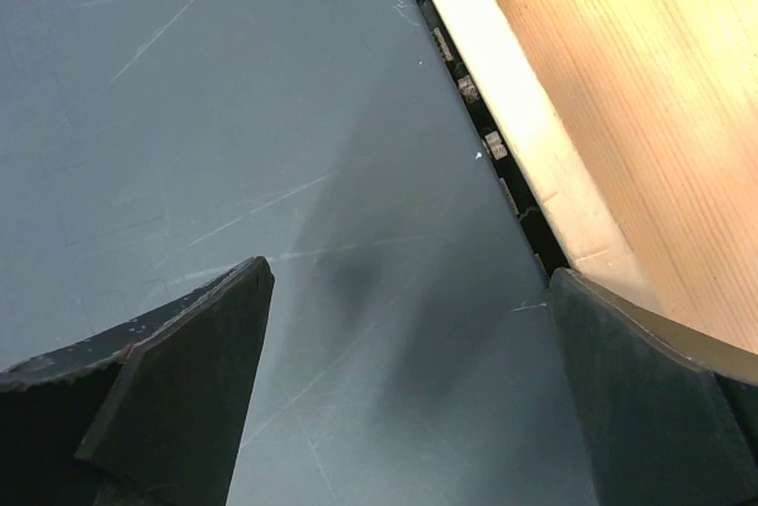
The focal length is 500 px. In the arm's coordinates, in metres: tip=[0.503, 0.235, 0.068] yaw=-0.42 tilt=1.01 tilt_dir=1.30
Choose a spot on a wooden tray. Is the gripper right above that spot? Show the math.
Wooden tray: at (631, 39)
Spot straight below the gripper: (414, 280)
Gap right in the image ≈ 0.078 m
Gap up in the image ≈ 0.088 m
Image right, in the arm's axes = (cos(yaw), sin(yaw)) = (cos(-0.42), sin(-0.42)) = (0.913, -0.408)
Image up, in the arm's axes = (-sin(yaw), cos(yaw)) = (0.408, 0.913)
Move = gap right × image right + gap up × image up = 0.078 × (0.913, -0.408) + 0.088 × (0.408, 0.913) = (0.107, 0.049) m
New position = tip + move = (0.503, 0.235) + (0.107, 0.049) = (0.610, 0.284) m
Distance to move = √(0.107² + 0.049²) = 0.118 m
Lined up (within 0.02 m)? 0.118 ≥ 0.02, so no
